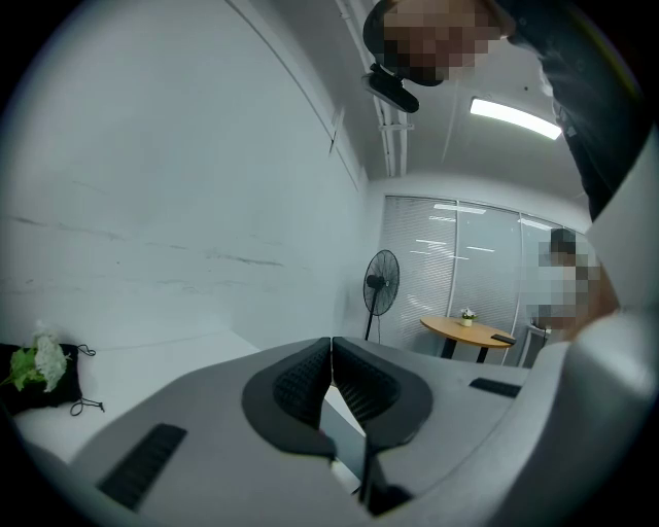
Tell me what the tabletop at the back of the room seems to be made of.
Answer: The tabletop appears to be made of wood.
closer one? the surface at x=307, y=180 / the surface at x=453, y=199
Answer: The surface at x=307, y=180.
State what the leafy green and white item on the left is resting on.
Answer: The leafy green and white item is on a black cloth or bag with drawstrings.
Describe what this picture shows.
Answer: A wide-angle view past a grey and black gripper shows a white-walled room with a black standing fan, a small table holding a potted plant, window blinds, a leafy item on black fabric, and two people with blurred faces.
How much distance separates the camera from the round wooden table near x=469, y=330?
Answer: 115.5 cm.
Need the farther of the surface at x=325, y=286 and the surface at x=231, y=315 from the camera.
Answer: The surface at x=325, y=286.
